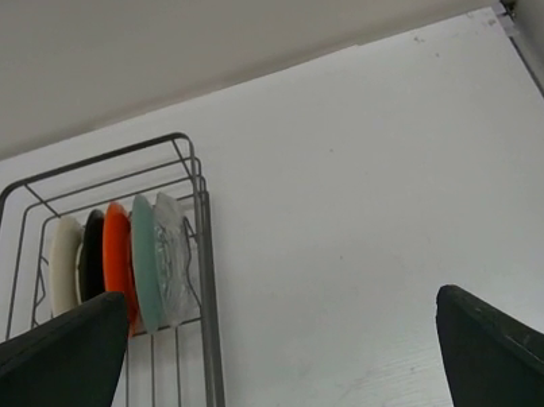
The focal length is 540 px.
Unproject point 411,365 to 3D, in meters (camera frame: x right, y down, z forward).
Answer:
(0.138, 0.162, 0.516)

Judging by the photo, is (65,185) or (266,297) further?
(65,185)

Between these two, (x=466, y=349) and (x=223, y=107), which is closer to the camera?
(x=466, y=349)

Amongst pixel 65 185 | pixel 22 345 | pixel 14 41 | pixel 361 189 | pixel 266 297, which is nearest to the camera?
pixel 22 345

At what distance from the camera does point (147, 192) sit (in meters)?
0.738

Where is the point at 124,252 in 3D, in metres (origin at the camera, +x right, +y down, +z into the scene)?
(-0.143, 0.048, 0.526)

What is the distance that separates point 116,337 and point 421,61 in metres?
0.672

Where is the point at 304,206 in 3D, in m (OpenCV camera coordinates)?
(0.040, 0.004, 0.652)

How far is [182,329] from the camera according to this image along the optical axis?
0.610 m

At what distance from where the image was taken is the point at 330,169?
26.40 inches

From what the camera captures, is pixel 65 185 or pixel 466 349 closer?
pixel 466 349

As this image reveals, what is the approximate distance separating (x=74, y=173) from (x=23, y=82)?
0.140 m

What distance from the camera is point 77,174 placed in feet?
2.614

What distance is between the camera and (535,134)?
2.013 feet

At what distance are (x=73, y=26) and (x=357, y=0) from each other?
1.216ft

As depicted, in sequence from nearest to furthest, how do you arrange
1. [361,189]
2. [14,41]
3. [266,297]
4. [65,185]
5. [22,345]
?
[22,345]
[266,297]
[361,189]
[14,41]
[65,185]

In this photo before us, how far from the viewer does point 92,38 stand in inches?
28.29

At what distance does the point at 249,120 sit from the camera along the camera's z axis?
0.754 m

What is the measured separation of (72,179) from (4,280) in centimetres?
16.8

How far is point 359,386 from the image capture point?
0.520m

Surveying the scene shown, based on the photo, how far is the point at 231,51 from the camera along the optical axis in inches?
30.18

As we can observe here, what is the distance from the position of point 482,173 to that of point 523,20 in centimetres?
28.0

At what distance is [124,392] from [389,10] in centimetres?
59.9
